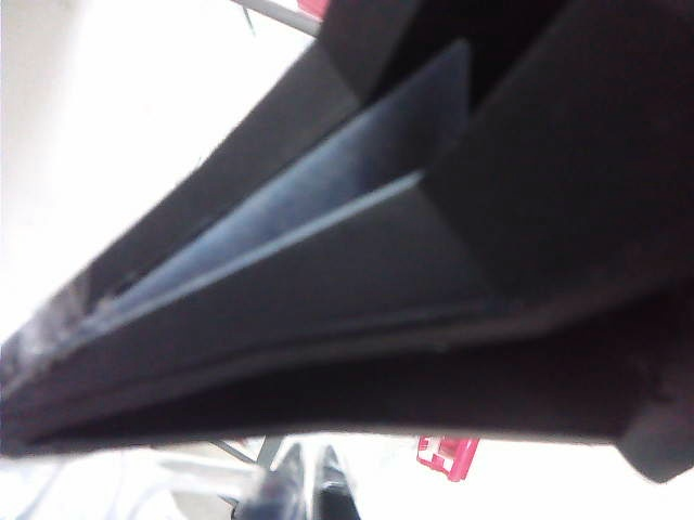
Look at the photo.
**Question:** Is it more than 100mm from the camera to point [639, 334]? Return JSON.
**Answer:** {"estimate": false}

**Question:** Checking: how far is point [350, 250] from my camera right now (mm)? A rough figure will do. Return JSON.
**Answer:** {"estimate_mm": 46}

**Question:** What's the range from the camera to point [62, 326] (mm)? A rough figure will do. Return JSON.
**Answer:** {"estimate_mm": 53}

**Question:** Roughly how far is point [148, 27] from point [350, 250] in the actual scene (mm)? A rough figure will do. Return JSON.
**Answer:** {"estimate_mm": 383}

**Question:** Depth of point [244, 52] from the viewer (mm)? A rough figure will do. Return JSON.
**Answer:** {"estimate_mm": 339}

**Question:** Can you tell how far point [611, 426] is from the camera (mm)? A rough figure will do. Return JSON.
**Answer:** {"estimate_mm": 71}

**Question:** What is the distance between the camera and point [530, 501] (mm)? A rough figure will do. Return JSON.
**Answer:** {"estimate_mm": 898}

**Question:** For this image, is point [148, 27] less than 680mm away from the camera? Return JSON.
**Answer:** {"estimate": true}

